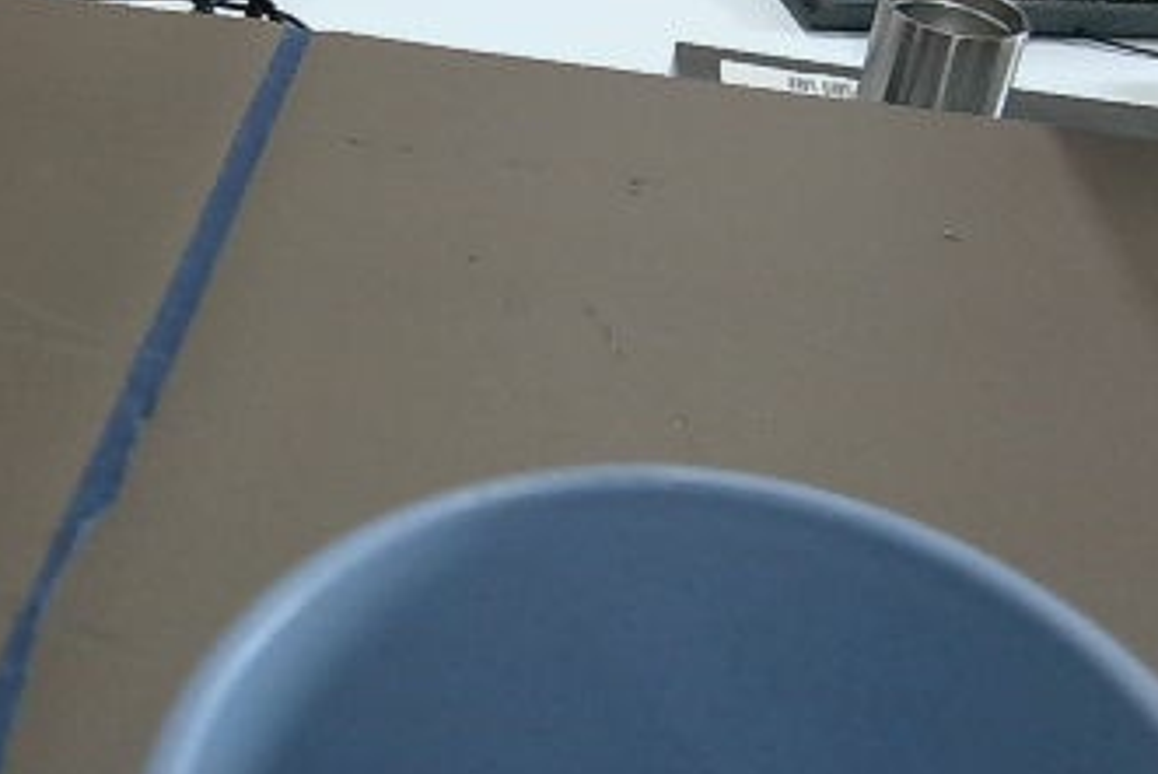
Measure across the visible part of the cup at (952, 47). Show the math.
Real span: about 5.6 cm
Edge pixels: (869, 33), (1017, 58)
Span in pixels = sqrt((1017 - 869)^2 + (58 - 33)^2) = 150 px
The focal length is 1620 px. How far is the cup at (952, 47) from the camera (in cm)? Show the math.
Distance = focal length * real span / span in pixels = 1620 * 5.6 / 150 = 60.5 cm
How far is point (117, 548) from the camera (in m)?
0.354
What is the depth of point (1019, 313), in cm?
47.7
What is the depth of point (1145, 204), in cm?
54.4
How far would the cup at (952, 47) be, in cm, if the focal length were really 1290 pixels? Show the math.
Distance = focal length * real span / span in pixels = 1290 * 5.6 / 150 = 48.2 cm
